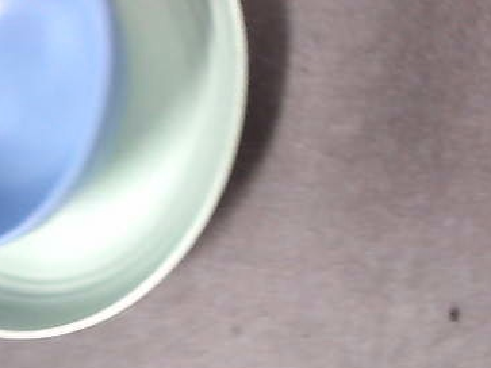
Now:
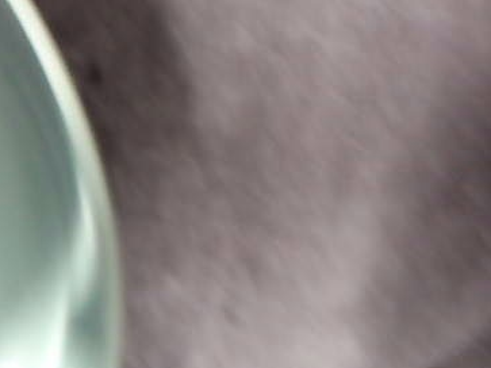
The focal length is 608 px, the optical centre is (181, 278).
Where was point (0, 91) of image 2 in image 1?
out of view
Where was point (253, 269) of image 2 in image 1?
[311, 36]
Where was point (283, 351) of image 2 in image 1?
[336, 81]
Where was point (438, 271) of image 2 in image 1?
[416, 6]
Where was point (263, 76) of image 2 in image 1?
out of view
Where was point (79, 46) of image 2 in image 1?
out of view
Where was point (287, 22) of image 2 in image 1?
out of view
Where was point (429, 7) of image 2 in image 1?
out of view
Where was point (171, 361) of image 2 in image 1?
[269, 109]
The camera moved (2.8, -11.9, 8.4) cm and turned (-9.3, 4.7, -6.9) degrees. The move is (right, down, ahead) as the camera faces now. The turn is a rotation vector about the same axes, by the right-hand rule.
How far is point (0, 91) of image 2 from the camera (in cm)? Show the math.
Same point in image 1: out of view, so can't triangulate
Estimated depth ≈ 13.9 cm
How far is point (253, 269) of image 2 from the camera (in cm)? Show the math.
Same point in image 1: (311, 36)
Lens distortion: small
With the camera's turn undone = (311, 36) rotated by (9.3, -4.7, 6.9) degrees = (304, -66)
Shift in y = -66 - 269 = -335 px
Pixels from centre = -66 - 278 = -344 px
Depth = (focal length * move down - pixels from centre * move ahead) / shift = (608 * (-11.9) - (-344) * 8.4) / (-335) = (-7235.2 - (-2889.6)) / (-335) = -4345.6 / (-335) = 13.0 cm
